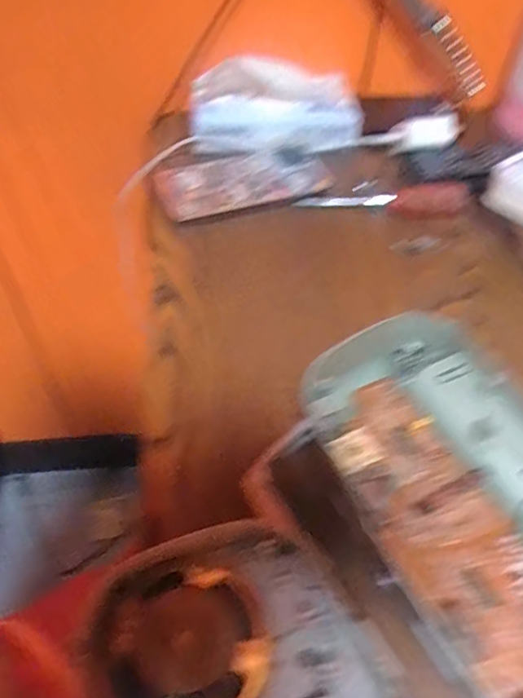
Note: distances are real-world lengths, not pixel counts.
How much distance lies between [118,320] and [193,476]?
0.645m

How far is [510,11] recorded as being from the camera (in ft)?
1.688

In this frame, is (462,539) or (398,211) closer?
(462,539)

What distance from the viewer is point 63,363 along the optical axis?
973 mm

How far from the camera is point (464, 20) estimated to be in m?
0.520

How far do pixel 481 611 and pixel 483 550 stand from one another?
0.099 ft

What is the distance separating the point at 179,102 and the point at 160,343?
27.9 centimetres

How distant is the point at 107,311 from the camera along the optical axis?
0.905m

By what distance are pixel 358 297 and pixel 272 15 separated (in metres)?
0.274

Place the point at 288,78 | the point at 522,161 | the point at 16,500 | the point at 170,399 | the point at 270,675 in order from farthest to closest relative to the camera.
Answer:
the point at 16,500, the point at 288,78, the point at 522,161, the point at 170,399, the point at 270,675

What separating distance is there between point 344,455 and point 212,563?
88 millimetres

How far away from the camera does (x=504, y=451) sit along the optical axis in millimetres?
300

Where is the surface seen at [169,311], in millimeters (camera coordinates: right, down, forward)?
(-65, -26, 397)

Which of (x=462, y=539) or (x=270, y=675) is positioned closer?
(x=270, y=675)

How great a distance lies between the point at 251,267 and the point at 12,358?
0.642m

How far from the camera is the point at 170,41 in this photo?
55.6 centimetres

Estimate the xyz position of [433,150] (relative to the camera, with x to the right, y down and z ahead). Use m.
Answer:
(0.158, -0.182, 0.512)

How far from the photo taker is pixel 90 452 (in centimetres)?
106.3

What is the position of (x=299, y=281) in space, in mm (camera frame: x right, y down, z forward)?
(29, -52, 428)

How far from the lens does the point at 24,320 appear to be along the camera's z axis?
860 mm

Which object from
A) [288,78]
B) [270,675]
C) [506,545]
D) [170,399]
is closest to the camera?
[270,675]

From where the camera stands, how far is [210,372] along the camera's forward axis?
0.374 metres
